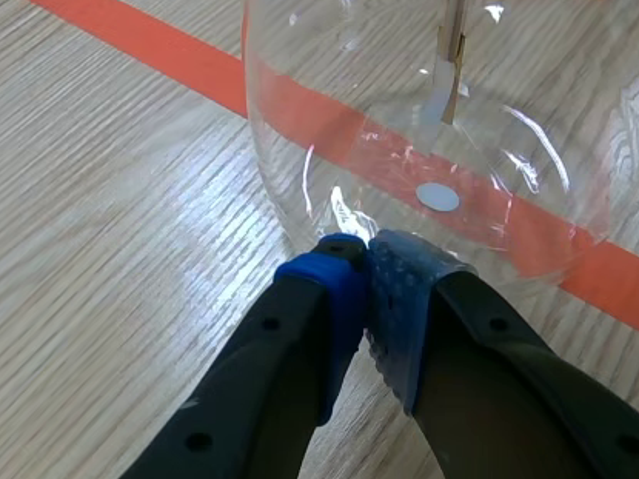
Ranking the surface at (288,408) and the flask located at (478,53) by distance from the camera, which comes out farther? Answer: The flask located at (478,53).
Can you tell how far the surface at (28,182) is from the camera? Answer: 0.191 metres.
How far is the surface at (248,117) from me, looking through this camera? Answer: 0.198 metres.
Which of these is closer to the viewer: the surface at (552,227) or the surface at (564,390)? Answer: The surface at (564,390).
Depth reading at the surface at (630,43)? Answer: 0.200 metres.
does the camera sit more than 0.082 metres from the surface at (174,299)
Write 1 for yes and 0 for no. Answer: 1
